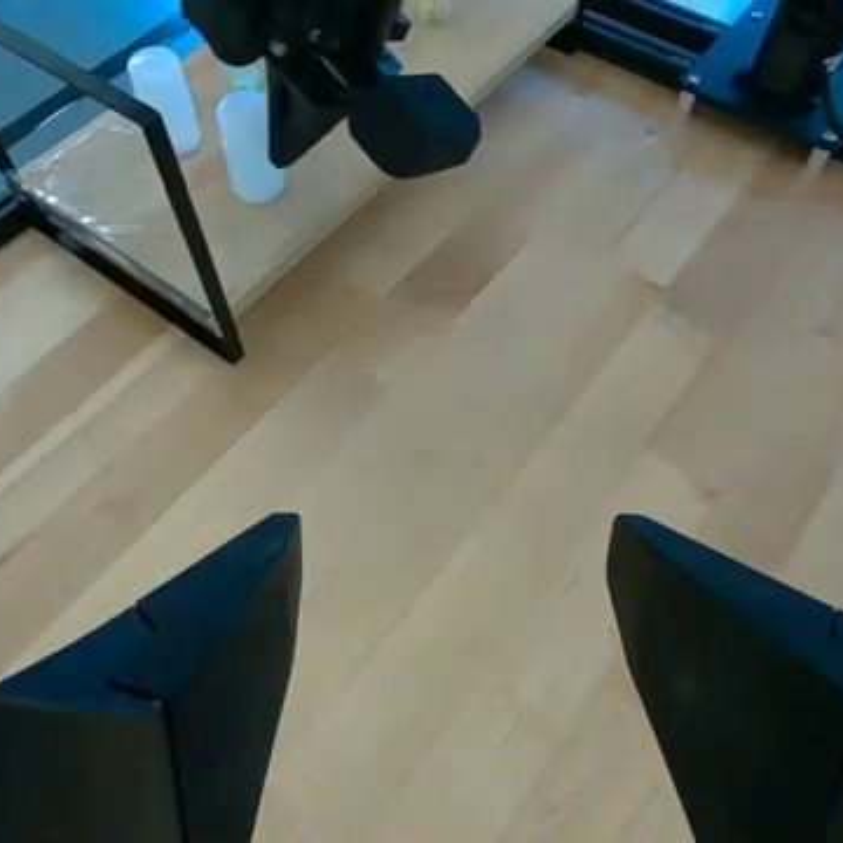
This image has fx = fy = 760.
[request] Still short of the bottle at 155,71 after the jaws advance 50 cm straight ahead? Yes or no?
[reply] no
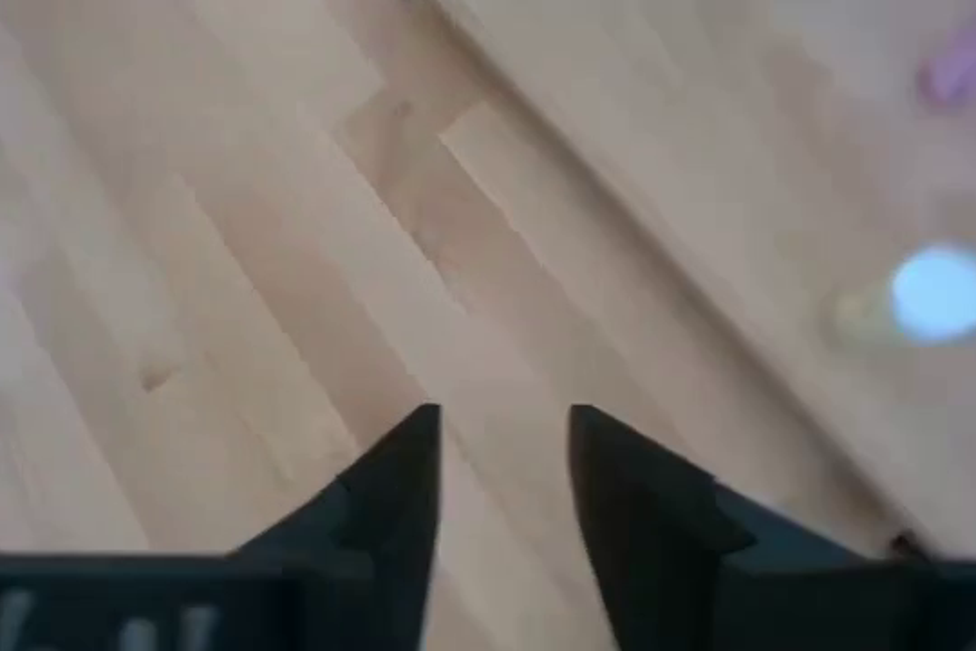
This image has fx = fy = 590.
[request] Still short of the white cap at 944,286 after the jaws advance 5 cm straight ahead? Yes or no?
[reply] yes
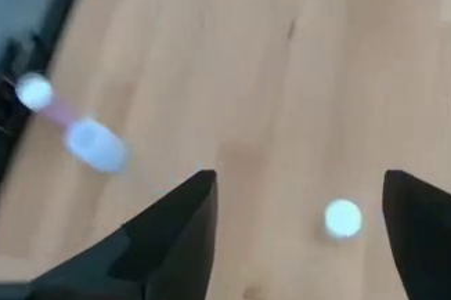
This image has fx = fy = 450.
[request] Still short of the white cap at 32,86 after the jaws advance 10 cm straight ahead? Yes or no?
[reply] yes
